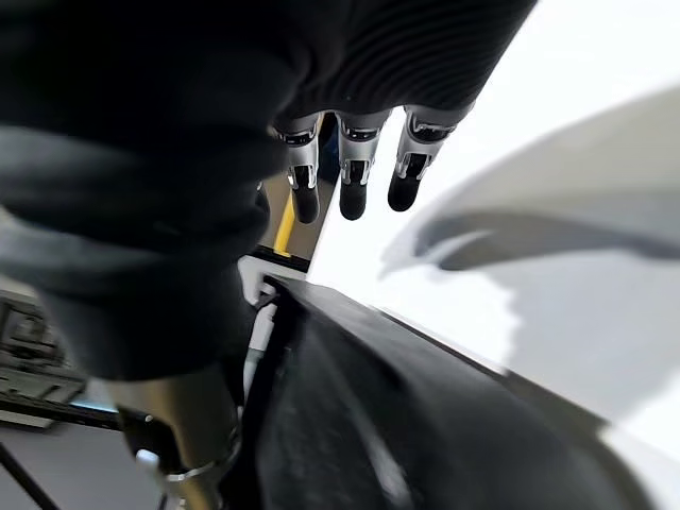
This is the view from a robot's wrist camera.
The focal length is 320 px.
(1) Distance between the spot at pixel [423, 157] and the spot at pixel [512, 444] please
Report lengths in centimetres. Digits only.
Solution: 10.7
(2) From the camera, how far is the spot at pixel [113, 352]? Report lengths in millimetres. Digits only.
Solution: 62
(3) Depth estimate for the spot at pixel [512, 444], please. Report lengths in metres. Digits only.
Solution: 0.077
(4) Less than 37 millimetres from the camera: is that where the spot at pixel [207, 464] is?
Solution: No.
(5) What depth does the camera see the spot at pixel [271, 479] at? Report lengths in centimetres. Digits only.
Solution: 9.1
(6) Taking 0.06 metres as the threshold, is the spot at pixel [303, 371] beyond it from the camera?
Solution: Yes.
